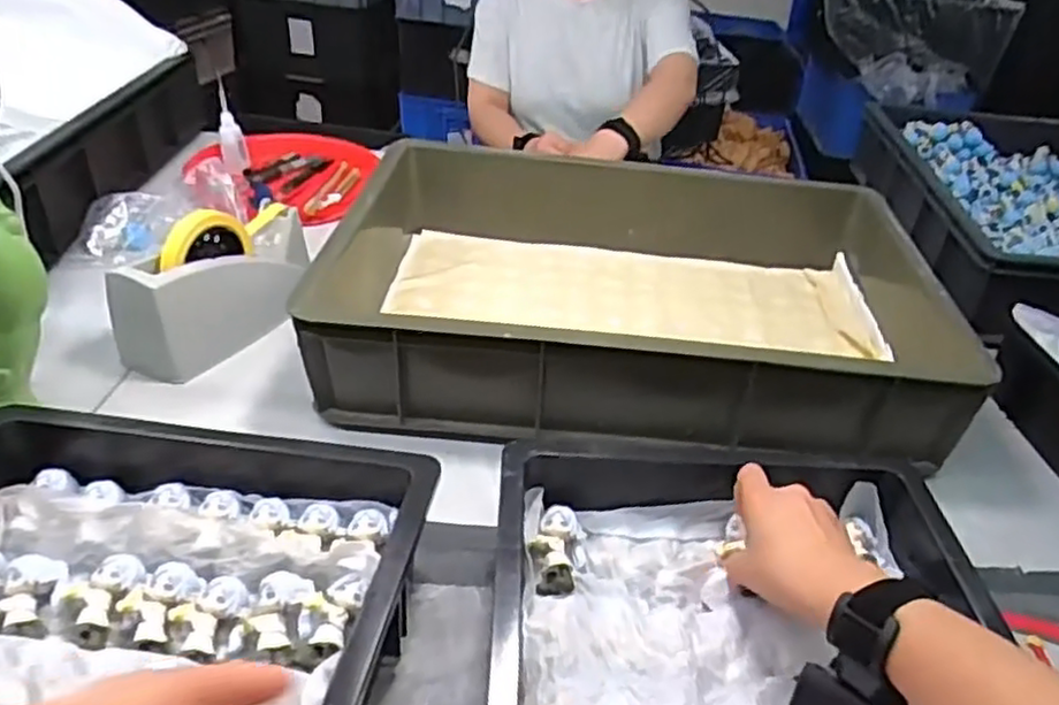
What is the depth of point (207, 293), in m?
0.762
